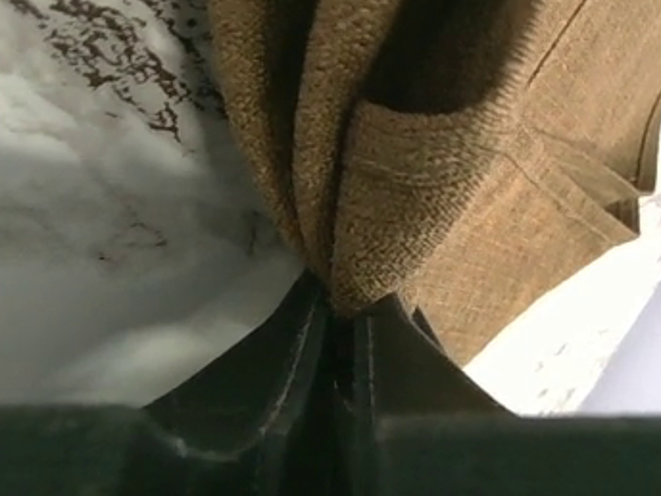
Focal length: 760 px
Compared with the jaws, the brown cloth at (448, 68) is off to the right.
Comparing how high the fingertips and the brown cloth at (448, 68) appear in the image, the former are lower.
